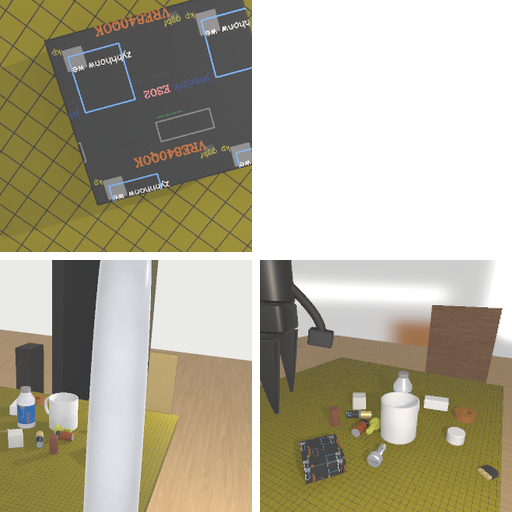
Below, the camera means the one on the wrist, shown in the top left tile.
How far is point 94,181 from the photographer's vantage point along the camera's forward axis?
22.4cm

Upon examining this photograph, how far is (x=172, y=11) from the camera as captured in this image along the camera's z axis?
209mm

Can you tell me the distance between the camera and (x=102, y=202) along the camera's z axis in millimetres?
225

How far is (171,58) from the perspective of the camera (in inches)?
8.32

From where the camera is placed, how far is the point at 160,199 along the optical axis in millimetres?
259

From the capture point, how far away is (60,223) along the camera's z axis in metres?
0.270

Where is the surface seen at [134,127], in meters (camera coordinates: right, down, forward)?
(0.004, 0.001, 0.218)

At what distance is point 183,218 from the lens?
25.9 centimetres

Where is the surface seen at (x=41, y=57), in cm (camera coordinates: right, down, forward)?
(-4.2, -3.4, 25.9)

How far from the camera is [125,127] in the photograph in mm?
219

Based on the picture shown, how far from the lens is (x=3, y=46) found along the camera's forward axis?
262 millimetres
